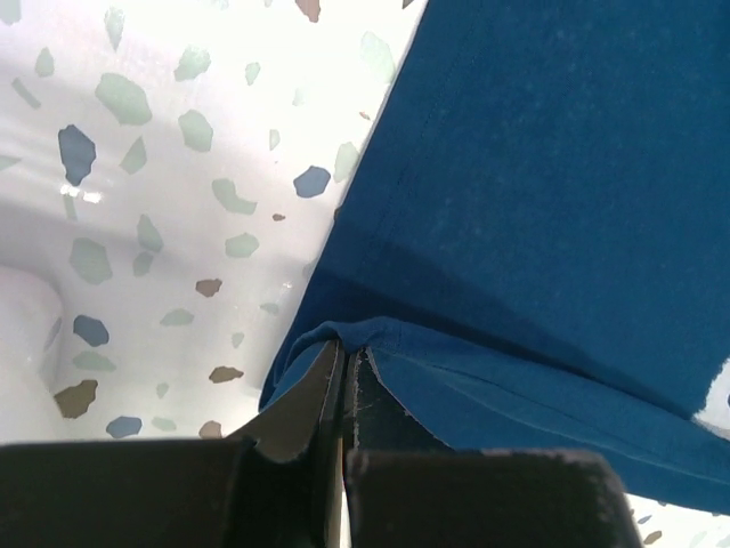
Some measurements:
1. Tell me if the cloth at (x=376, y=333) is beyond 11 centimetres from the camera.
Yep
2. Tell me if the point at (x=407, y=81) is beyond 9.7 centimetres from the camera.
Yep
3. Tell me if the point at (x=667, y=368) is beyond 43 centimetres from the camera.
Nope
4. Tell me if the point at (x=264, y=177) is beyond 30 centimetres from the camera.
Nope
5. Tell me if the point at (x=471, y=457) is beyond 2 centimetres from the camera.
Yep
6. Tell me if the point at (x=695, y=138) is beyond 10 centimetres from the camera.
Yep
